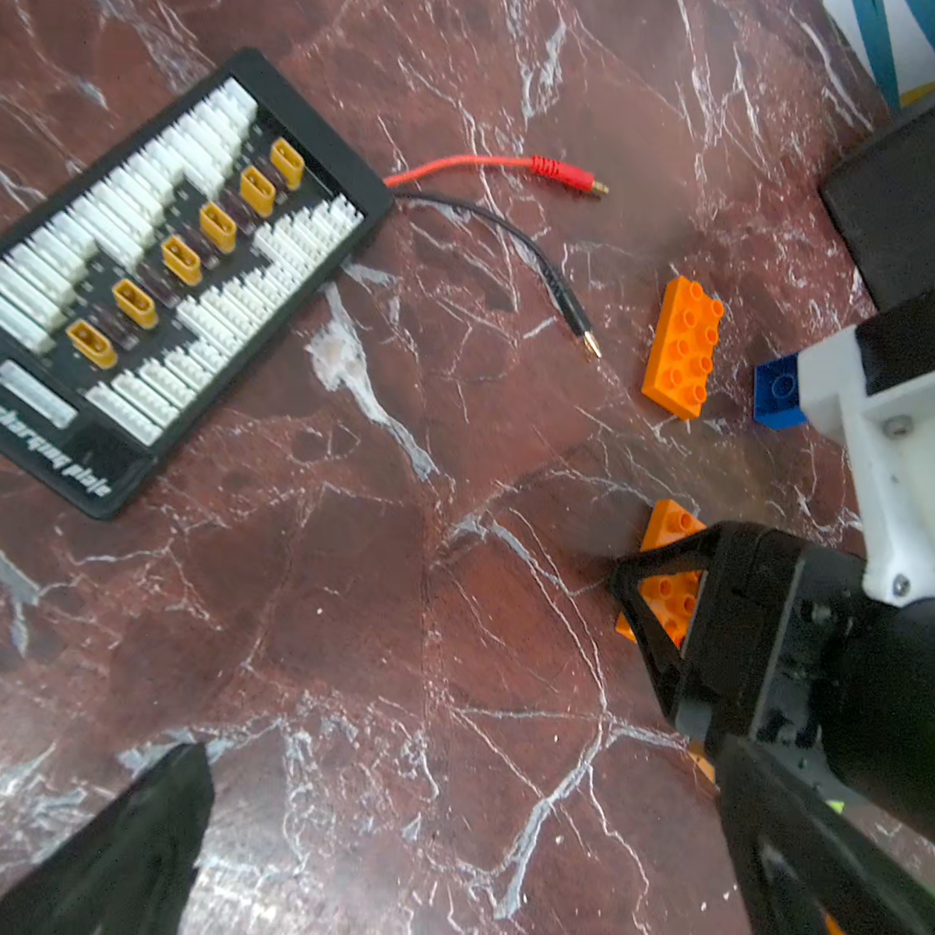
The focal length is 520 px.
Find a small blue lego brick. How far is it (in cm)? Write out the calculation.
Position in the image: (777, 391)
Endpoints: (771, 360), (781, 428)
Size in the image = sqrt((781 - 771)**2 + (428 - 360)**2) = 69 px
Physical size ~ 3.7 cm
Depth = focal length * physical size / size in the image = 520 * 3.7 / 69 = 27.9 cm
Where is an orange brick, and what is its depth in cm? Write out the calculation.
Position in the image: (679, 368)
Endpoints: (669, 411), (700, 285)
Size in the image = sqrt((700 - 669)**2 + (411 - 285)**2) = 130 px
Physical size ~ 6.6 cm
Depth = focal length * physical size / size in the image = 520 * 6.6 / 130 = 26.4 cm
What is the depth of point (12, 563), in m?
0.148
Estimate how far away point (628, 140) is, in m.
0.281
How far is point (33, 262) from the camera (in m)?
0.144
